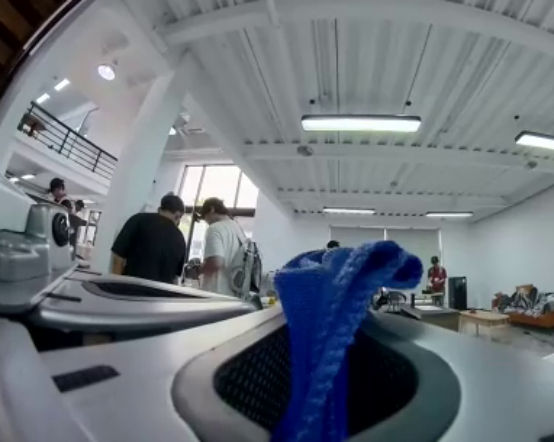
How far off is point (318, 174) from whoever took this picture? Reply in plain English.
About 3.95 meters.
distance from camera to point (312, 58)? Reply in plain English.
Looks like 1.64 meters.
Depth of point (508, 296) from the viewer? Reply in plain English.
3.08 meters from the camera.
